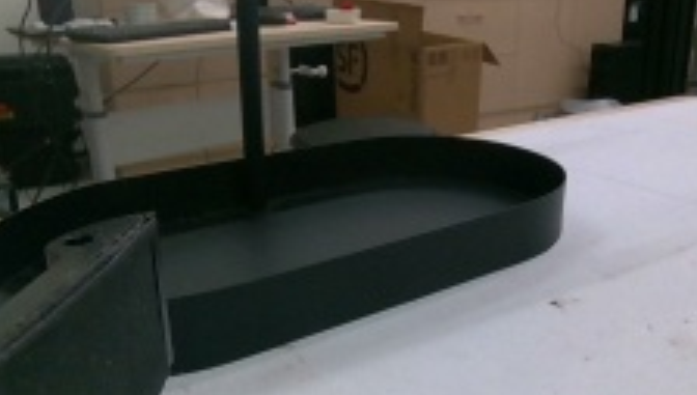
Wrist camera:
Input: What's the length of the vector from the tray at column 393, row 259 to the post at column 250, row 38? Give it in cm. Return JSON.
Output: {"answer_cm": 15.4}
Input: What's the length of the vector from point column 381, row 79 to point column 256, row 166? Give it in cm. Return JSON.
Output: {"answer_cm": 201.6}
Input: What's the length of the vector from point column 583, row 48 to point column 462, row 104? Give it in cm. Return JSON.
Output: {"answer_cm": 131.0}
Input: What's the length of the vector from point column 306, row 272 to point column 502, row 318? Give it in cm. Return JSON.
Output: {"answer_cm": 8.3}
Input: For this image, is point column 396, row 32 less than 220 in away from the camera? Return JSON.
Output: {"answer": true}
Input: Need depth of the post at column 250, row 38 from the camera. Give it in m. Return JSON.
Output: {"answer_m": 0.359}
